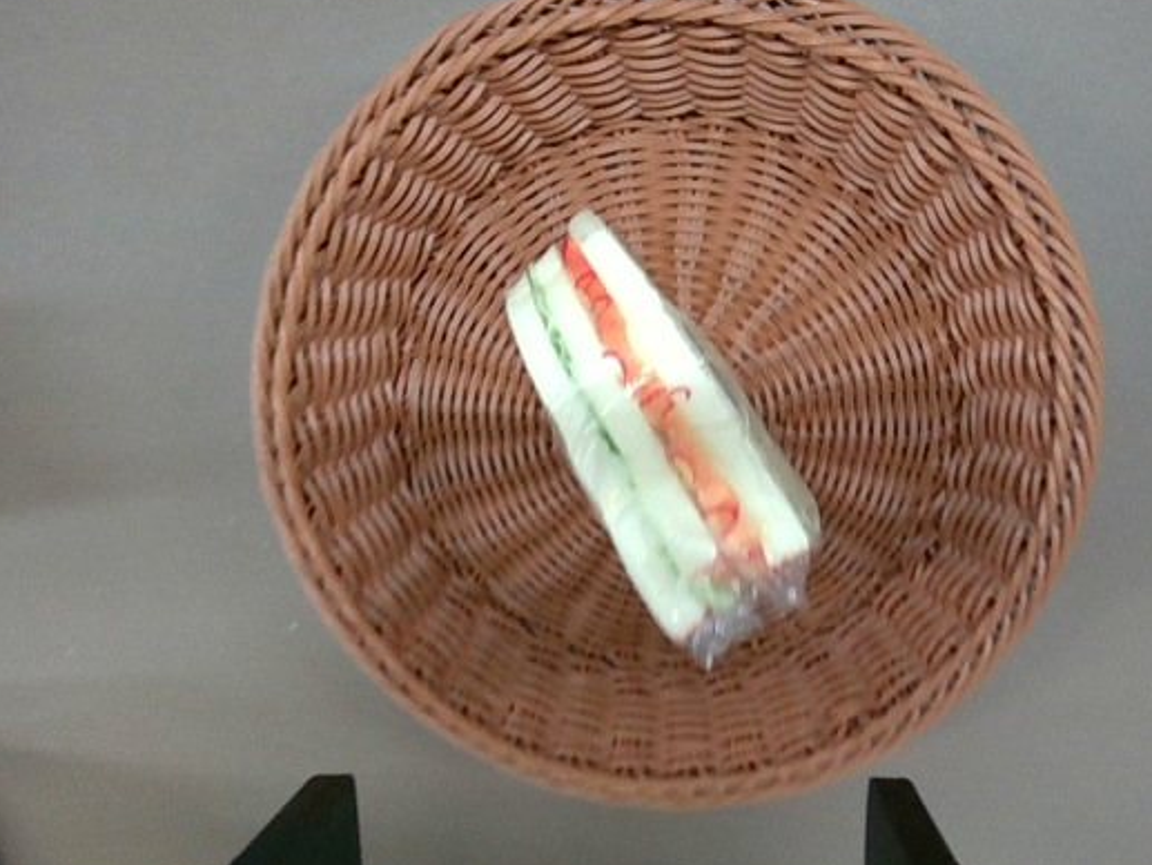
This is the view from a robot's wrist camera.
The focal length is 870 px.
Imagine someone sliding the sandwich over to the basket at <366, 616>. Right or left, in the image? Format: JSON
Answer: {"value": "left"}
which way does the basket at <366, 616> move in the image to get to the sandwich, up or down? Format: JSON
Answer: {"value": "up"}
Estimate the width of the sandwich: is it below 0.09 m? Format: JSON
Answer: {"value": true}
